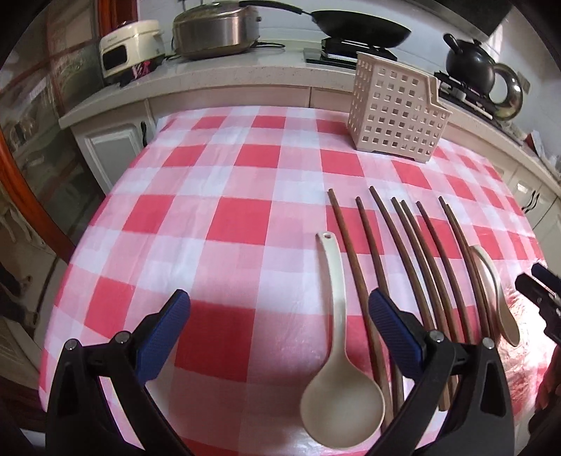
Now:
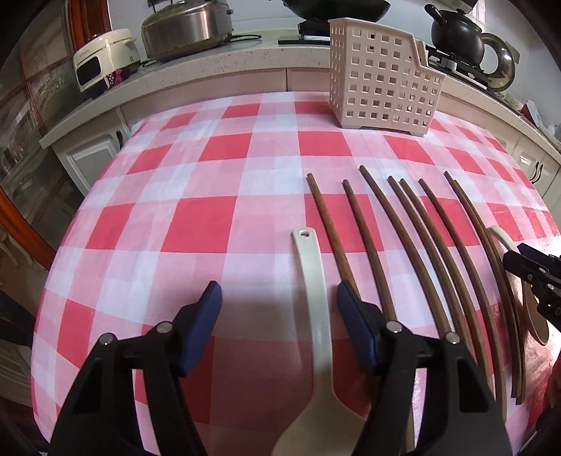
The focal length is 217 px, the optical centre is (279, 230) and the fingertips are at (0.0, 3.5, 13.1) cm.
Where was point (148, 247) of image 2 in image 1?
[192, 234]
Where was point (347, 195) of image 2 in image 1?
[359, 209]
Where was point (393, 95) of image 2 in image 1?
[404, 127]
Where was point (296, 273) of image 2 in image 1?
[319, 265]
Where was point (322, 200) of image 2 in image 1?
[340, 212]
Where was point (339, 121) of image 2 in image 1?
[355, 143]
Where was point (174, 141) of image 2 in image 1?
[208, 142]
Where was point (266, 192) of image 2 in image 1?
[295, 200]
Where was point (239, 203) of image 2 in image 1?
[274, 207]
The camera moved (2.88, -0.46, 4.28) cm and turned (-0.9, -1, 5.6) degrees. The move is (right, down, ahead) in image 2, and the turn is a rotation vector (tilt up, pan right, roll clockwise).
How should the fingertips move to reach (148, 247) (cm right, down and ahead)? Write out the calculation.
Match in image 1: (192, 234)
Lens distortion: too large to triangulate
Depth ≈ 15.4 cm
Right of the camera ≈ -10.8 cm
Down from the camera ≈ 1.3 cm
Offset = (right, down, depth) − fingertips = (-10.8, 1.3, 15.4) − (0.0, 3.5, 13.1) = (-10.8, -2.2, 2.3) cm
Between the fingers? no
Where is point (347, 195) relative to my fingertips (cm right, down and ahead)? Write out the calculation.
Match in image 1: (359, 209)
Lens distortion: too large to triangulate
Depth ≈ 17.5 cm
Right of the camera ≈ 5.7 cm
Down from the camera ≈ -3.0 cm
Offset = (right, down, depth) − fingertips = (5.7, -3.0, 17.5) − (0.0, 3.5, 13.1) = (5.7, -6.5, 4.4) cm
Between the fingers? no
